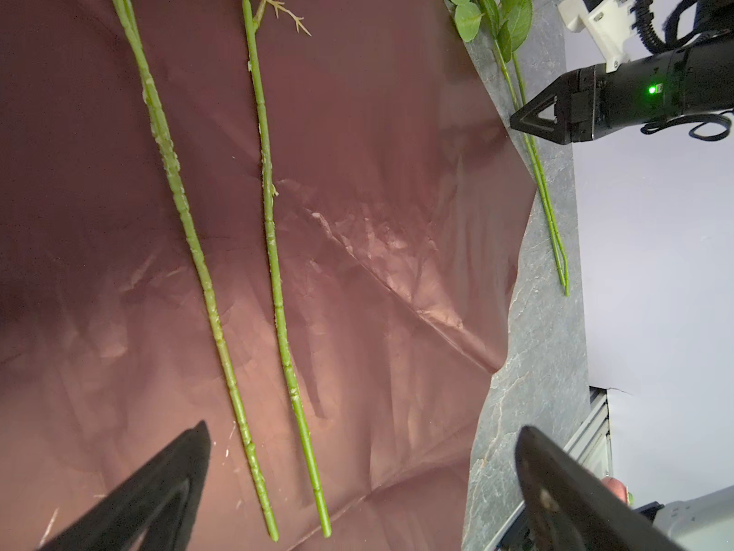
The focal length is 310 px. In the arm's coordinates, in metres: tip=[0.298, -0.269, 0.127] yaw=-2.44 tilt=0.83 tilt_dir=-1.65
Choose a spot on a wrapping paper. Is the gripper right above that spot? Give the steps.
Wrapping paper: at (65, 366)
Where the gripper would land: (234, 378)
Offset right in the image ~ -0.074 m
Offset up in the image ~ 0.015 m
Image right, in the arm's axes = (cos(yaw), sin(yaw)) = (cos(-2.44), sin(-2.44)) = (-0.764, -0.645)
Image up, in the arm's axes = (-sin(yaw), cos(yaw)) = (0.645, -0.764)
Move = offset right * image right + offset up * image up = -0.074 * (-0.764, -0.645) + 0.015 * (0.645, -0.764) = (0.066, 0.036) m
Goal = tip + move = (0.298, -0.269) + (0.066, 0.036) = (0.364, -0.233) m
Distance to move = sqrt(0.066**2 + 0.036**2) = 0.075 m
Lined up (within 0.02 m)? 0.075 >= 0.02, so no
